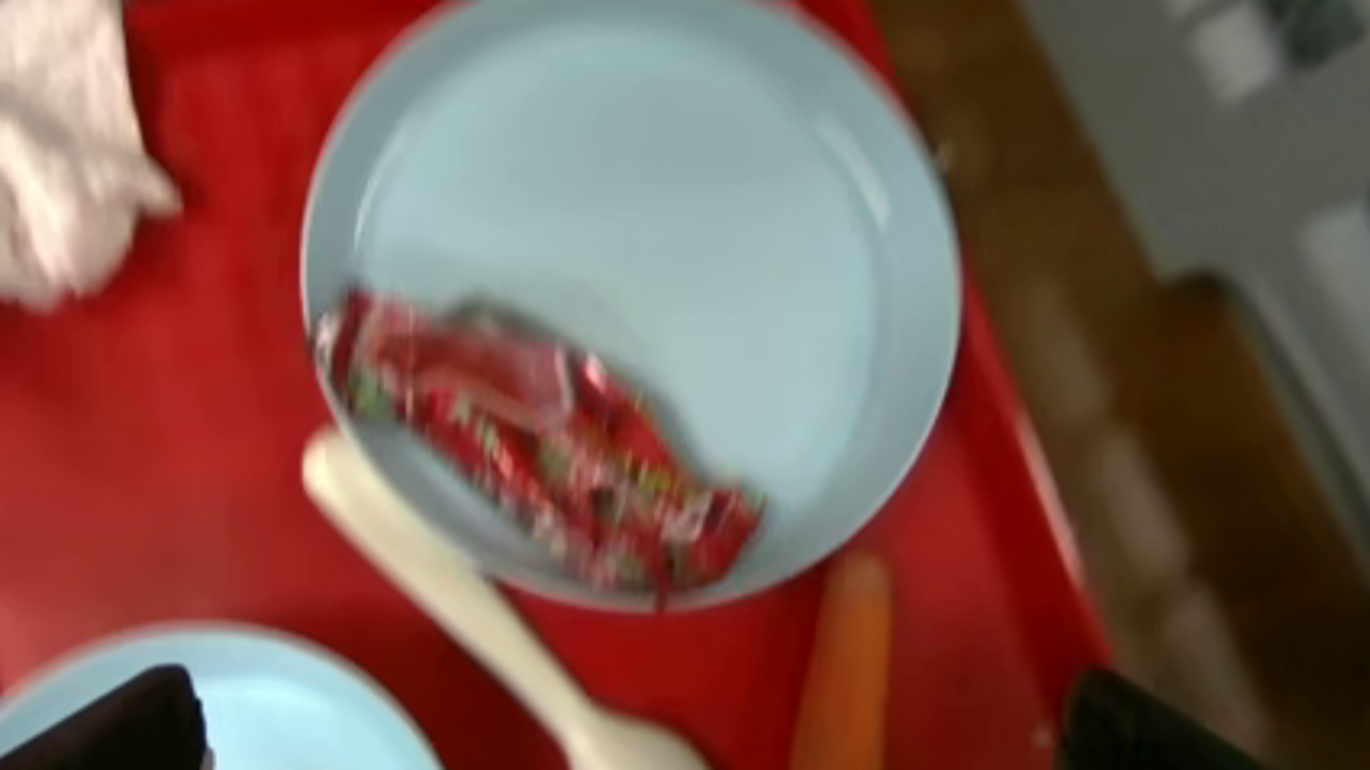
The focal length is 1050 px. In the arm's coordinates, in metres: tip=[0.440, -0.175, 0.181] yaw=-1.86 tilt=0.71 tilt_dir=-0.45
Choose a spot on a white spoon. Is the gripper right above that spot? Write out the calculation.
White spoon: at (543, 687)
Spot straight below the gripper: (534, 643)
Gap right in the picture: about 0.002 m
Gap up in the picture: about -0.011 m
Picture right, in the arm's axes = (cos(yaw), sin(yaw)) = (cos(-1.86), sin(-1.86)) = (-0.285, -0.958)
Picture up, in the arm's axes = (-sin(yaw), cos(yaw)) = (0.958, -0.285)
Move = gap right * picture right + gap up * picture up = 0.002 * (-0.285, -0.958) + (-0.011) * (0.958, -0.285) = (-0.011, 0.001) m
Target = tip + move = (0.440, -0.175) + (-0.011, 0.001) = (0.429, -0.174) m
Length of the move = sqrt((-0.011)^2 + 0.001^2) = 0.011 m
Lined up (within 0.02 m)? 0.011 < 0.02, so yes
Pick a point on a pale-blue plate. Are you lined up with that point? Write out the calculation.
Pale-blue plate: at (668, 188)
Spot straight below the gripper: (534, 643)
Gap right in the picture: about 0.035 m
Gap up in the picture: about 0.134 m
Picture right, in the arm's axes = (cos(yaw), sin(yaw)) = (cos(-1.86), sin(-1.86)) = (-0.285, -0.958)
Picture up, in the arm's axes = (-sin(yaw), cos(yaw)) = (0.958, -0.285)
Move = gap right * picture right + gap up * picture up = 0.035 * (-0.285, -0.958) + 0.134 * (0.958, -0.285) = (0.118, -0.072) m
Target = tip + move = (0.440, -0.175) + (0.118, -0.072) = (0.558, -0.247) m
Length of the move = sqrt(0.118^2 + (-0.072)^2) = 0.138 m
Lined up (within 0.02 m)? 0.138 >= 0.02, so no
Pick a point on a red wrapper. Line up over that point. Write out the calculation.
Red wrapper: at (536, 439)
Spot straight below the gripper: (534, 643)
Gap right in the picture: about -0.001 m
Gap up in the picture: about 0.054 m
Picture right, in the arm's axes = (cos(yaw), sin(yaw)) = (cos(-1.86), sin(-1.86)) = (-0.285, -0.958)
Picture up, in the arm's axes = (-sin(yaw), cos(yaw)) = (0.958, -0.285)
Move = gap right * picture right + gap up * picture up = -0.001 * (-0.285, -0.958) + 0.054 * (0.958, -0.285) = (0.052, -0.014) m
Target = tip + move = (0.440, -0.175) + (0.052, -0.014) = (0.492, -0.189) m
Length of the move = sqrt(0.052^2 + (-0.014)^2) = 0.054 m
Lined up already (within 0.02 m)? 0.054 >= 0.02, so no
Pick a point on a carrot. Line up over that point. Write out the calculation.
Carrot: at (826, 752)
Spot straight below the gripper: (534, 643)
Gap right in the picture: about 0.076 m
Gap up in the picture: about -0.027 m
Picture right, in the arm's axes = (cos(yaw), sin(yaw)) = (cos(-1.86), sin(-1.86)) = (-0.285, -0.958)
Picture up, in the arm's axes = (-sin(yaw), cos(yaw)) = (0.958, -0.285)
Move = gap right * picture right + gap up * picture up = 0.076 * (-0.285, -0.958) + (-0.027) * (0.958, -0.285) = (-0.048, -0.065) m
Target = tip + move = (0.440, -0.175) + (-0.048, -0.065) = (0.392, -0.240) m
Length of the move = sqrt((-0.048)^2 + (-0.065)^2) = 0.081 m
Lined up already (within 0.02 m)? 0.081 >= 0.02, so no
